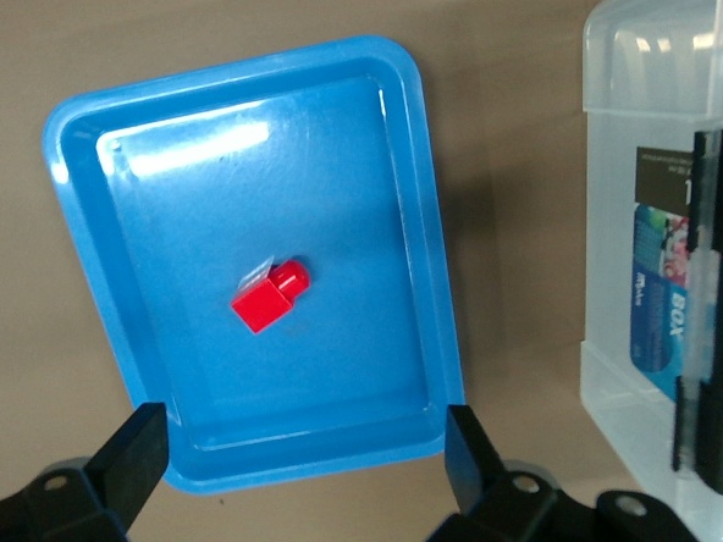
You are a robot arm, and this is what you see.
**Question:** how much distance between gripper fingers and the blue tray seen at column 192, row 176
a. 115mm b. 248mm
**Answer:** b

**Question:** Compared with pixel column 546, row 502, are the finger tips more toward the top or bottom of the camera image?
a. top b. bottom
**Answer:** a

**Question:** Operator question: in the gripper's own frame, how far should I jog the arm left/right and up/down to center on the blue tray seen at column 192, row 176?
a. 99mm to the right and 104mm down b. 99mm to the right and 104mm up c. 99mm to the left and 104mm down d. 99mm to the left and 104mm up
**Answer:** d

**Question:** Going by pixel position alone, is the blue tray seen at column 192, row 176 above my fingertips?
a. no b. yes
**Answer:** b

